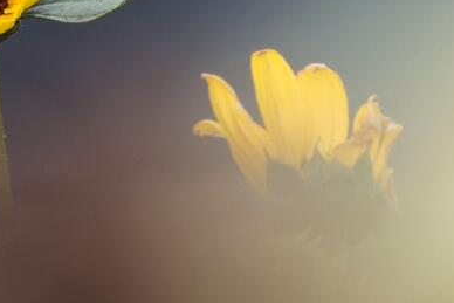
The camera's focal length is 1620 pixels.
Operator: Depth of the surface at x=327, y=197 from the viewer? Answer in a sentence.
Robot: The camera sees the surface at x=327, y=197 at a depth of 41.9cm.
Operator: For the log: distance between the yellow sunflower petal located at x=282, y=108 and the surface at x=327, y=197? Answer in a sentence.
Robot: Measured point to point, the yellow sunflower petal located at x=282, y=108 and the surface at x=327, y=197 are 2.6cm apart.
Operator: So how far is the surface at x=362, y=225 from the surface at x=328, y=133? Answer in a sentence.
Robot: A straight line from the surface at x=362, y=225 to the surface at x=328, y=133 would be 2.5cm long.
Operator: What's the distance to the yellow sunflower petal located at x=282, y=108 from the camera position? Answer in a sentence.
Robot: From where the picture was taken, the yellow sunflower petal located at x=282, y=108 is about 41.5cm away.
